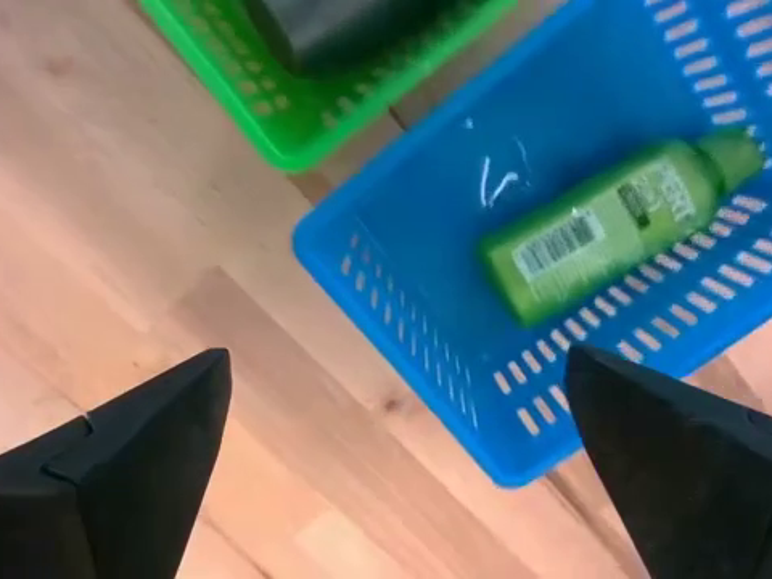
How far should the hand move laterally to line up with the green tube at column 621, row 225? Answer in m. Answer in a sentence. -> Measured sideways from the fingers, the position of the green tube at column 621, row 225 is 0.076 m to the right.
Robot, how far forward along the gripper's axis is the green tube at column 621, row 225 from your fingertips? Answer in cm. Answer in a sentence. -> Along the gripper's pointing direction, the green tube at column 621, row 225 lies ahead of the fingertips by 7.6 cm.
